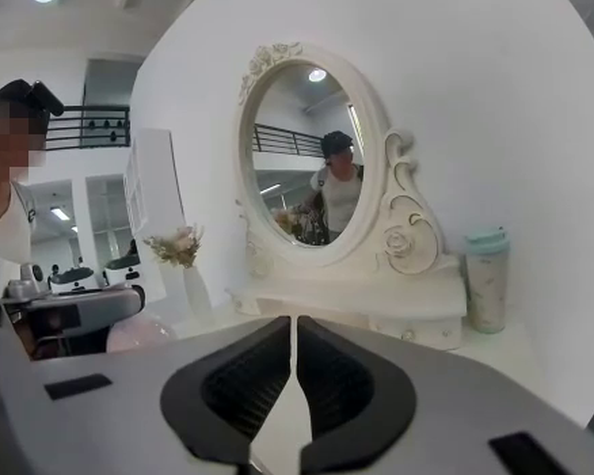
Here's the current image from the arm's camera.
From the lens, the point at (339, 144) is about 0.49 m away.
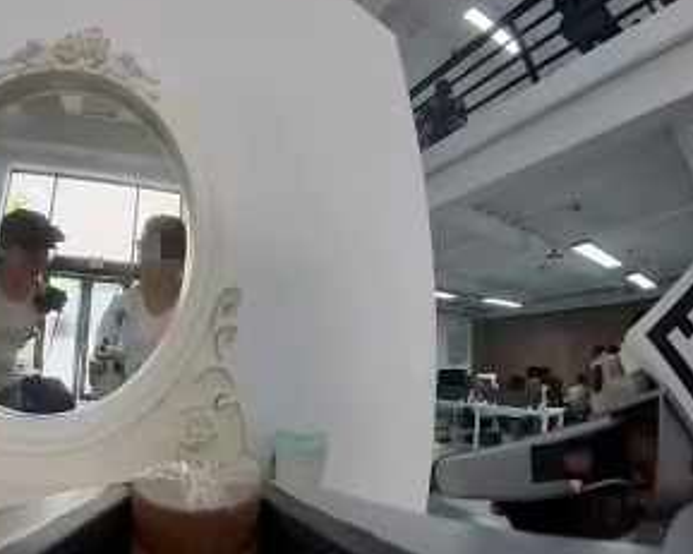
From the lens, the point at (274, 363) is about 0.60 m away.
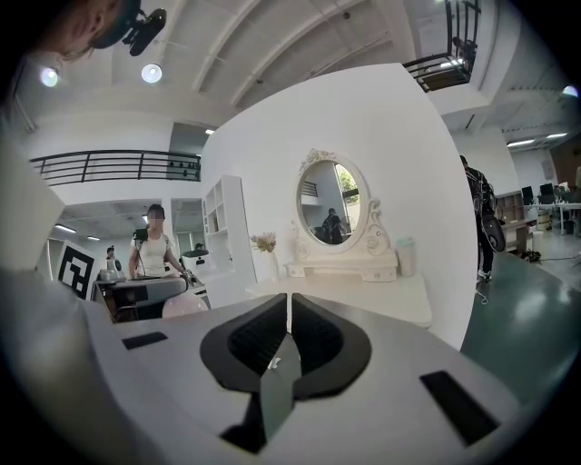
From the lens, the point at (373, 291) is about 0.52 m away.
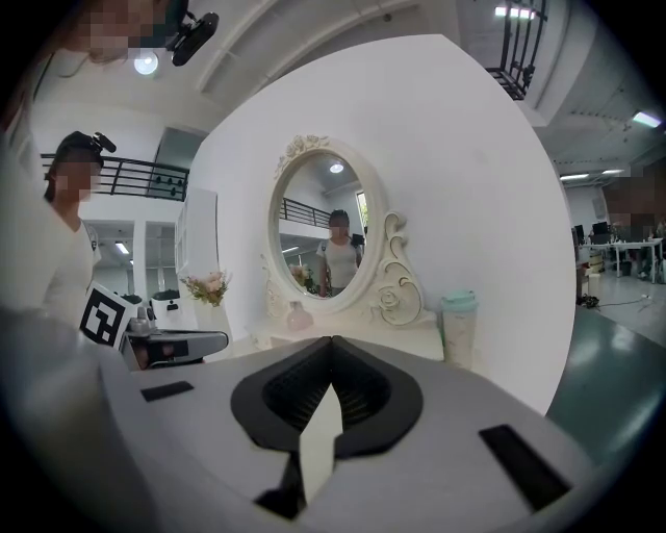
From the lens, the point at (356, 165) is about 0.44 m away.
